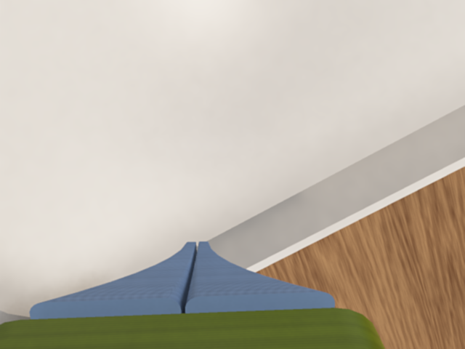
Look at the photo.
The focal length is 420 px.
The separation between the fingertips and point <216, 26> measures 8 centimeters.
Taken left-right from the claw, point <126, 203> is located 3 centimeters left.
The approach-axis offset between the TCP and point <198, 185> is 4 centimeters.
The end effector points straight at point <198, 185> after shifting 0 centimeters left and 1 centimeter up.
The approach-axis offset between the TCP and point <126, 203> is 4 centimeters.
